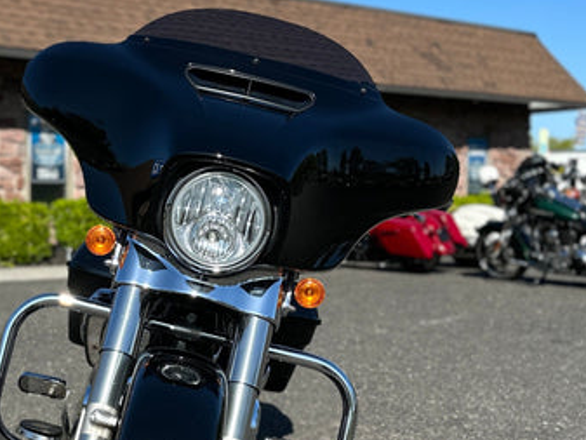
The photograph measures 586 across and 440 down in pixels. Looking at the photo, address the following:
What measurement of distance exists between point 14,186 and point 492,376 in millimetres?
9448

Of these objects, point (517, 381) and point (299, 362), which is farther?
point (517, 381)

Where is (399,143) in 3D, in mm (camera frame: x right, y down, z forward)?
(277, -204, 2689)

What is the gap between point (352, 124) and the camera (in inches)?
104

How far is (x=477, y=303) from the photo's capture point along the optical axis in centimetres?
1012

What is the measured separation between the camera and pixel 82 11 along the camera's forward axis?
1496 centimetres

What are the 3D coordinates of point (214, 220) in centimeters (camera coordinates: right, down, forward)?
(-20, 0, 241)

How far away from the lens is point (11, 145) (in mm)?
14070

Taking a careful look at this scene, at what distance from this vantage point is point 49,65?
265 cm

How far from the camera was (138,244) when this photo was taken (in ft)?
8.23

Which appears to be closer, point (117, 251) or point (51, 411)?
point (117, 251)

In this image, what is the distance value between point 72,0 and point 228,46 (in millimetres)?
12837

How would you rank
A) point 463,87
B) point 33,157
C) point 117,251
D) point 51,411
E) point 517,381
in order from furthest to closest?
1. point 463,87
2. point 33,157
3. point 517,381
4. point 51,411
5. point 117,251

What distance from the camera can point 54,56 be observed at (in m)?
2.68

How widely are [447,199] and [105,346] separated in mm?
1073

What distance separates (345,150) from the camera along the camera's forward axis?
8.43 ft

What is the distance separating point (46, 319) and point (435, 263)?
294 inches

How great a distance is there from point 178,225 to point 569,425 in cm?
362

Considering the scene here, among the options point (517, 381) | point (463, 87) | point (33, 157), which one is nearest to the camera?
point (517, 381)

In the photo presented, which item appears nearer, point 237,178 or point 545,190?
point 237,178

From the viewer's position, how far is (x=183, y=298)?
2.54 metres

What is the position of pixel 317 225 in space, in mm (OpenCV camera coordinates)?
(58, 14, 2539)

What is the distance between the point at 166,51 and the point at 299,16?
52.6 ft
